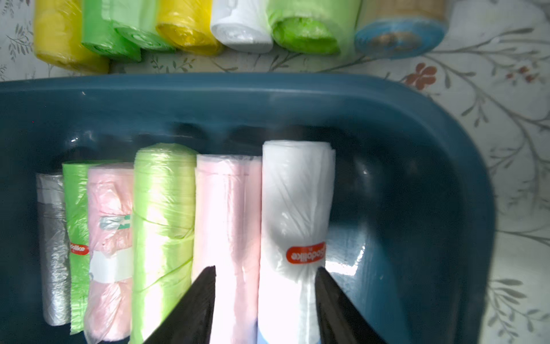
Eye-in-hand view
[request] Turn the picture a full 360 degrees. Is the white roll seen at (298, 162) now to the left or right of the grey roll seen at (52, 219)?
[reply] right
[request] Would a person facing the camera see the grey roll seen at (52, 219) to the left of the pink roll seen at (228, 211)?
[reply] no
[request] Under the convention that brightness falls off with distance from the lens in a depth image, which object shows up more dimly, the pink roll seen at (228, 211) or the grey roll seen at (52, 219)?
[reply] the grey roll
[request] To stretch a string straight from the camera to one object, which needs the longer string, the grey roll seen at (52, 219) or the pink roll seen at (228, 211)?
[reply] the grey roll
